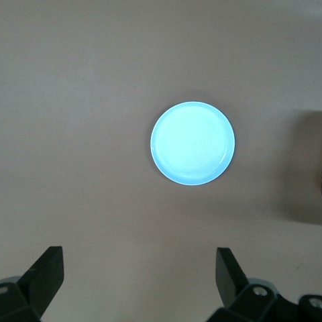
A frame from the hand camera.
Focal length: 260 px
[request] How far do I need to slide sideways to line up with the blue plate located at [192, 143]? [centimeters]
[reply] right: 9.3
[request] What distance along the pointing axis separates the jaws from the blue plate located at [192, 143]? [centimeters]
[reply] 43.2
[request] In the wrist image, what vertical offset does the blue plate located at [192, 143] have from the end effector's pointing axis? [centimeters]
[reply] up: 7.0
